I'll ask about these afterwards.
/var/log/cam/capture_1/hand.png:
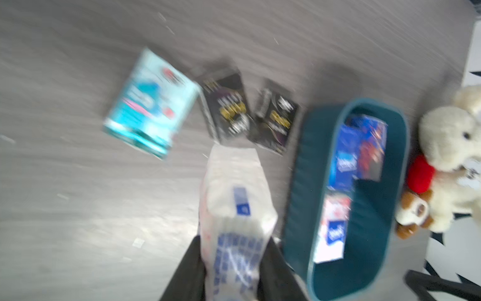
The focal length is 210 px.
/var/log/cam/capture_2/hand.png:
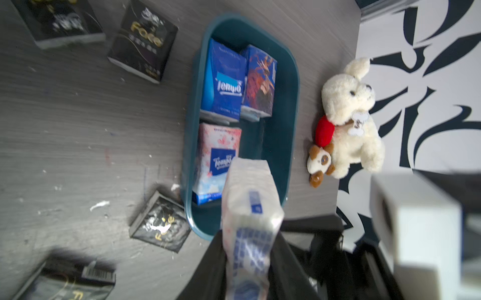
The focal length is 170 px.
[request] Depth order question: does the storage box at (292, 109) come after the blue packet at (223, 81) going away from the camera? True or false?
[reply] True.
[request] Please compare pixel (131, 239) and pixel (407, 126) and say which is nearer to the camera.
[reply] Pixel (131, 239).
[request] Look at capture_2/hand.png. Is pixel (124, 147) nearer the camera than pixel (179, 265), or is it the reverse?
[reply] Pixel (124, 147).
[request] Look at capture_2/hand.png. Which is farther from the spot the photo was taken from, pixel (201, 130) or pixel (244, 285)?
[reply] Pixel (201, 130).
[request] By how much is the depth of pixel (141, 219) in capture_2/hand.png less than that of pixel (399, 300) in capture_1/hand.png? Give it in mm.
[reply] 368 millimeters.
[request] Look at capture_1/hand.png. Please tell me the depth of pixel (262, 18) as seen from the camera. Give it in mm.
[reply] 240 millimeters.
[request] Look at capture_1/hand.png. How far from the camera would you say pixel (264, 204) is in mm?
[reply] 75 millimeters.
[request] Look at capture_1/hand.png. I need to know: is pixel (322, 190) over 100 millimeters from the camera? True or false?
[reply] True.
